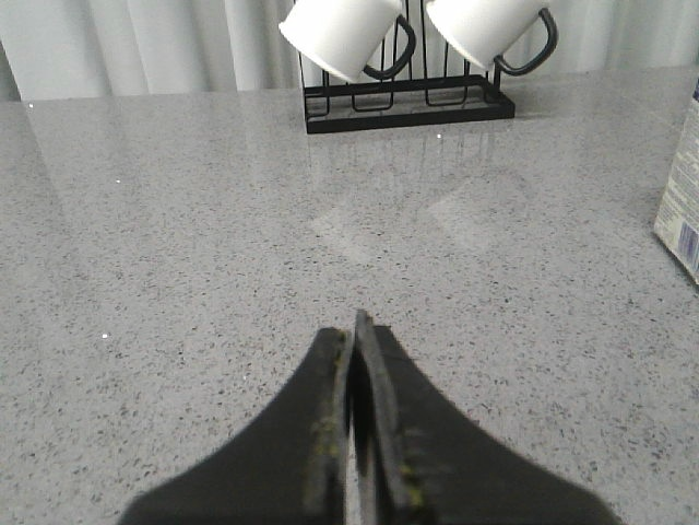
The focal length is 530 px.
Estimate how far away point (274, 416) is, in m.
0.079
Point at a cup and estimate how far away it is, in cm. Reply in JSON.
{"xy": [339, 33], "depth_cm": 48.8}
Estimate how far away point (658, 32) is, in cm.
72.5
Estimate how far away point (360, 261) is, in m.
0.356
